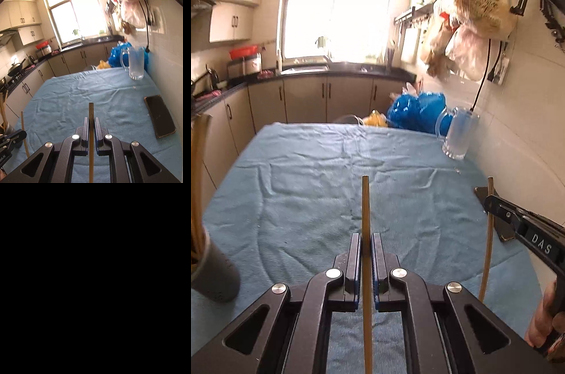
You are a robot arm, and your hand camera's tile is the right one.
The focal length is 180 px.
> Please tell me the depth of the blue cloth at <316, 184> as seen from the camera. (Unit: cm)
33.3 cm
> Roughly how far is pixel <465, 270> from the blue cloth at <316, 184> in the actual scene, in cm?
31.6 cm
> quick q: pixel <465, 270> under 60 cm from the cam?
yes
